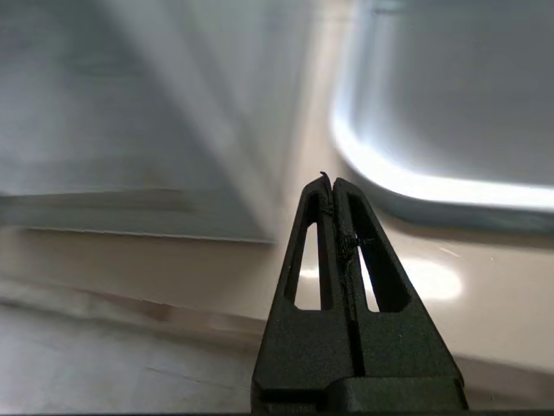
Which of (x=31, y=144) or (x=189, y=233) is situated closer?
(x=31, y=144)

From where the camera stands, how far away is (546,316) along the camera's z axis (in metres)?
0.341

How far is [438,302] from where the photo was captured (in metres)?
0.371

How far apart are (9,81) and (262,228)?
0.236 meters

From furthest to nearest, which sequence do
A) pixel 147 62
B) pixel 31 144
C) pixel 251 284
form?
1. pixel 251 284
2. pixel 31 144
3. pixel 147 62

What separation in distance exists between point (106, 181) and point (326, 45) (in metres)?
0.354

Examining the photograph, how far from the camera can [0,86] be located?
0.259 m

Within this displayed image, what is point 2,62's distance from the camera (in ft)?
0.778

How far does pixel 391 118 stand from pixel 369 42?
0.129 metres

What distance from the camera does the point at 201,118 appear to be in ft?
0.903

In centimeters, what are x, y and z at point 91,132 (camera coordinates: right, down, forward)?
(-13.1, -5.3, 28.9)

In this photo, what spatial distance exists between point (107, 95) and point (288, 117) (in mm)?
261

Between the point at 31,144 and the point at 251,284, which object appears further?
the point at 251,284

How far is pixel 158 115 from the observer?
0.258 meters

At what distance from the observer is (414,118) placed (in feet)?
1.567

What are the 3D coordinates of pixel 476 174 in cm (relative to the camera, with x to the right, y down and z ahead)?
(21.9, -3.7, 42.4)

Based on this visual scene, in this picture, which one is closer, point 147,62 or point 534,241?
point 147,62

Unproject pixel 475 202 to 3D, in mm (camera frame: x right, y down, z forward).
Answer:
(181, -5, 351)

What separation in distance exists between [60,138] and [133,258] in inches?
8.27

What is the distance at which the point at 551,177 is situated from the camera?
39.9 centimetres

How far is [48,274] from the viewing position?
0.506 metres

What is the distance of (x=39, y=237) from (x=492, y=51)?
0.633 meters

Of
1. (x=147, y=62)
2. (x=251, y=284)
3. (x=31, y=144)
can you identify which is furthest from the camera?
(x=251, y=284)
